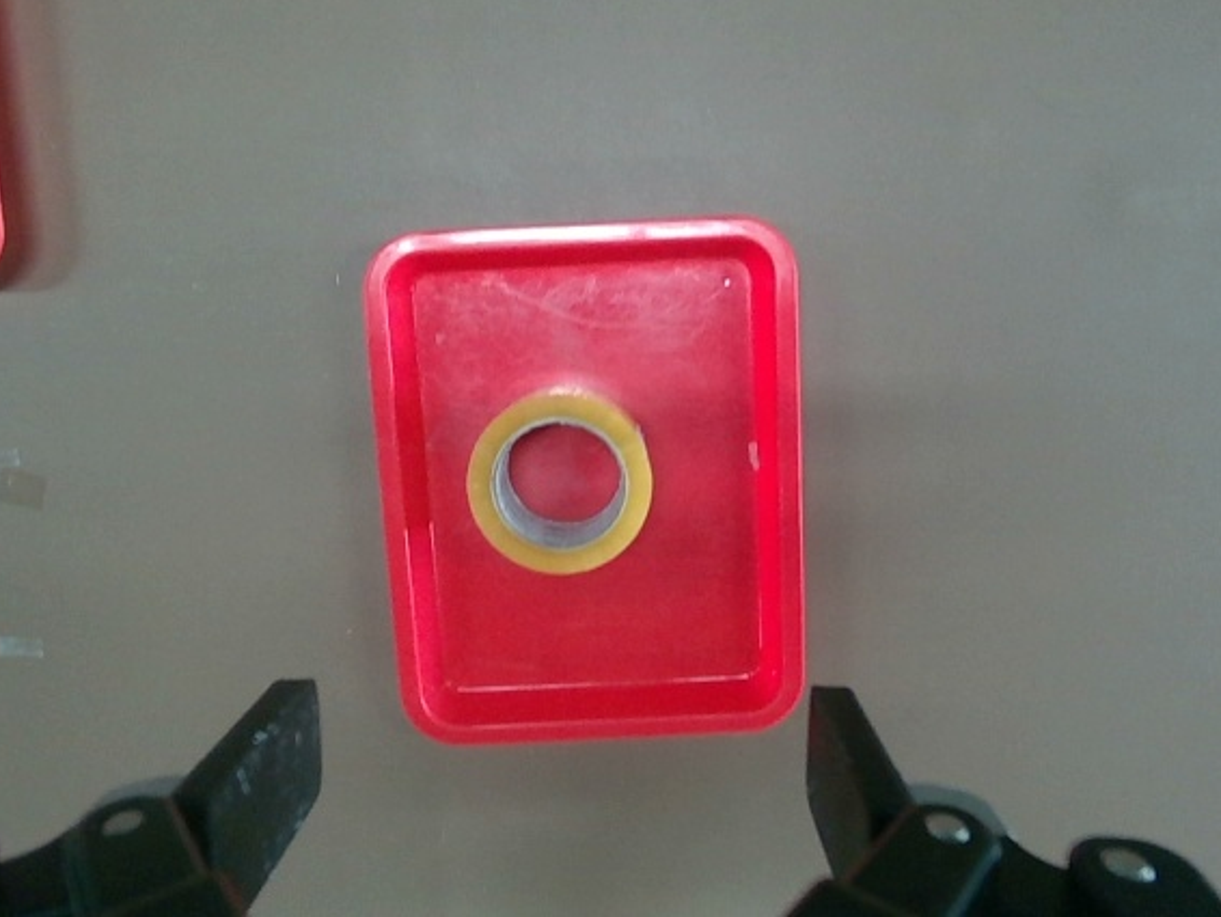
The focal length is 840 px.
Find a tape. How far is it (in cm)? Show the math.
Location: (542, 544)
Opposite edges: (471, 500), (651, 464)
Apparent span = sqrt((651 - 471)^2 + (500 - 464)^2) = 184 px
Physical span: about 11.2 cm
Depth = focal length * physical span / apparent span = 840 * 11.2 / 184 = 51.1 cm
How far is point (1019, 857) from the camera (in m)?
0.108
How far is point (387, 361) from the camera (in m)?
0.520
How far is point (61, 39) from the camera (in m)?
0.516
